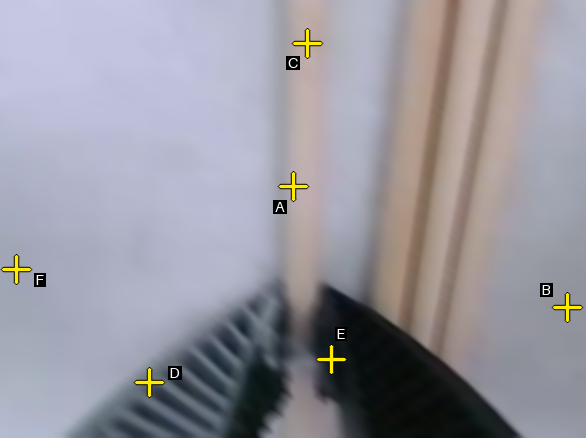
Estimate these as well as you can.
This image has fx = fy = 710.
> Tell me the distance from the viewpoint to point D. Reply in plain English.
Approximately 10.4 centimetres.
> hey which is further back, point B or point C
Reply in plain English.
Probably point B.
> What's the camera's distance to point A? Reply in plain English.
Looks like 12.5 centimetres.
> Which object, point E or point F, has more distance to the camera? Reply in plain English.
The farther one is point F.
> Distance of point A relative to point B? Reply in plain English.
Around 6.0 centimetres, point to point.
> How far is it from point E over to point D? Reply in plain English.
It's about 3.0 centimetres.
